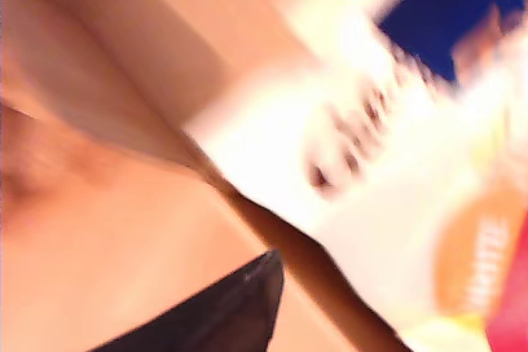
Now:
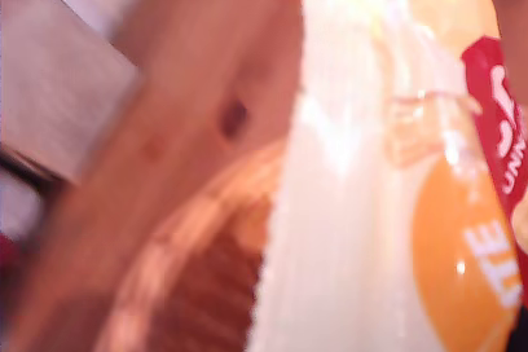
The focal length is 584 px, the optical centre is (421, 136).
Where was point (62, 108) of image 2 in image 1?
out of view
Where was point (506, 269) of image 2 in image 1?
moved
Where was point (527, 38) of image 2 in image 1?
out of view
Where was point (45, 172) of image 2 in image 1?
out of view
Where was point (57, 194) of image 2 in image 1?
out of view
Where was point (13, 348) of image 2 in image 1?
out of view
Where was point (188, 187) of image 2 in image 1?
out of view
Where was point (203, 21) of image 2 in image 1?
out of view
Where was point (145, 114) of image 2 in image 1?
out of view
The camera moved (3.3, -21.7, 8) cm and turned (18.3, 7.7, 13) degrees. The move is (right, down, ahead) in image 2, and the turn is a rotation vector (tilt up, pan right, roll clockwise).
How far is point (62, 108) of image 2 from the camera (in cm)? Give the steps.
Match in image 1: out of view, so can't triangulate
Depth by eye ≈ 45.6 cm
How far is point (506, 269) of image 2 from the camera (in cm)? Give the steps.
Match in image 1: it moved, so can't triangulate
Depth by eye ≈ 7.9 cm
